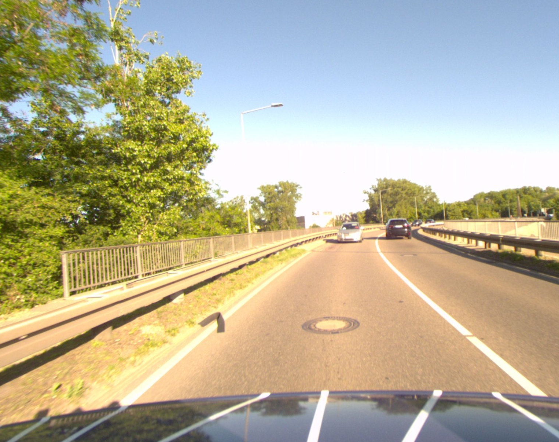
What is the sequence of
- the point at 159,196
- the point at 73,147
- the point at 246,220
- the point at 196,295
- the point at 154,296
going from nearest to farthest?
the point at 154,296
the point at 196,295
the point at 159,196
the point at 73,147
the point at 246,220

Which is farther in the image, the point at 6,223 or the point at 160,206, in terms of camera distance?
the point at 160,206

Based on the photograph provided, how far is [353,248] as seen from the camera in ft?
60.5

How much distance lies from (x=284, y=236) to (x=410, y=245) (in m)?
11.3

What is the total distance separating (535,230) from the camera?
14.1 metres

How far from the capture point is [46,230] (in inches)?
356

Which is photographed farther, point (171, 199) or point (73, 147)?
point (73, 147)

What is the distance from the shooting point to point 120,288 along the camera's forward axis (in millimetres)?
10064

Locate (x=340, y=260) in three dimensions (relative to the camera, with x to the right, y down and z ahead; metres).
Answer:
(2.58, 1.62, 13.34)

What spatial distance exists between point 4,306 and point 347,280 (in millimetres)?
7500

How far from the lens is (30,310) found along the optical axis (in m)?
7.59

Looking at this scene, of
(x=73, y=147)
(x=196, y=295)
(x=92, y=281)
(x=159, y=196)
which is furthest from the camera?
(x=73, y=147)

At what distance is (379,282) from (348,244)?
13271 mm

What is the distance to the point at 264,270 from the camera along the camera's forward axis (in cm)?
1104

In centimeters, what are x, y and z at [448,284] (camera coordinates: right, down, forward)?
(416, 155, 761)

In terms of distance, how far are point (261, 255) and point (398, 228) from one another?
14.6 m

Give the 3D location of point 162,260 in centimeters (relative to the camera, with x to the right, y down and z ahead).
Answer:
(-359, 129, 1134)

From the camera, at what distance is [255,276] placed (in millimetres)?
9937

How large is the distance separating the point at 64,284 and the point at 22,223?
1.45 metres

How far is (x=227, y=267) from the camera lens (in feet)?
27.1

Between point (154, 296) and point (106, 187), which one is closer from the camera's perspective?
point (154, 296)

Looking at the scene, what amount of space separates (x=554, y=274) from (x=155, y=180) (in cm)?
1159

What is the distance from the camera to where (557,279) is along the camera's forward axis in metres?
7.28
